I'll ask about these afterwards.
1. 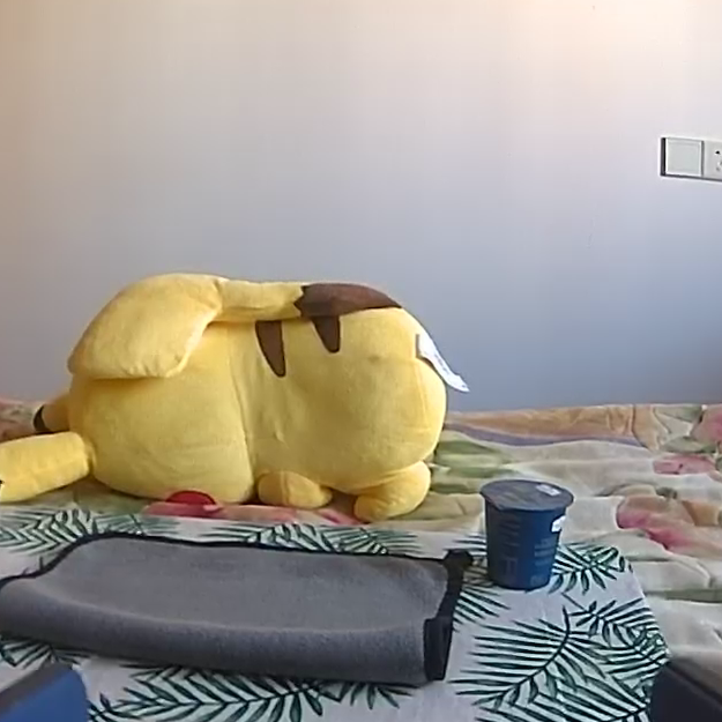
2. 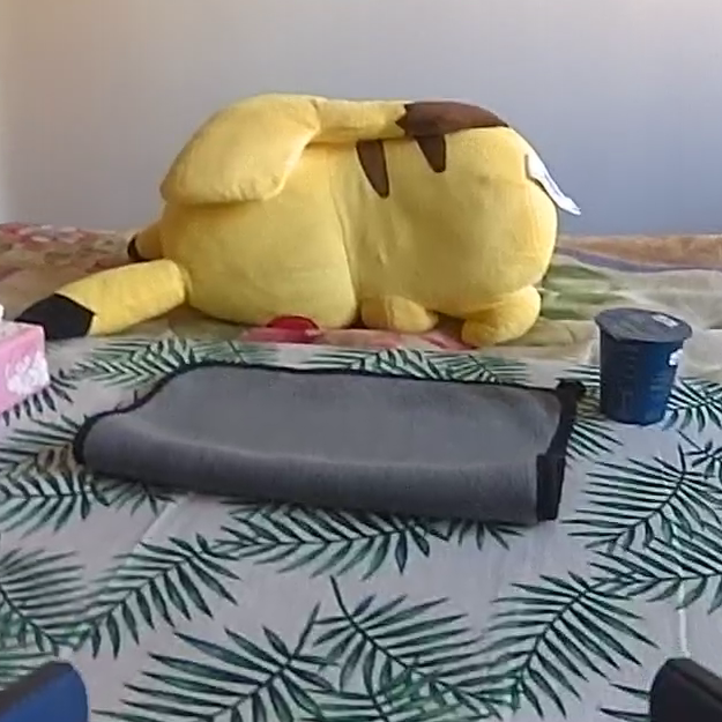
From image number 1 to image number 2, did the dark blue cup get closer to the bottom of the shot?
no

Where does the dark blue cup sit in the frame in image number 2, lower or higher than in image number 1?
higher

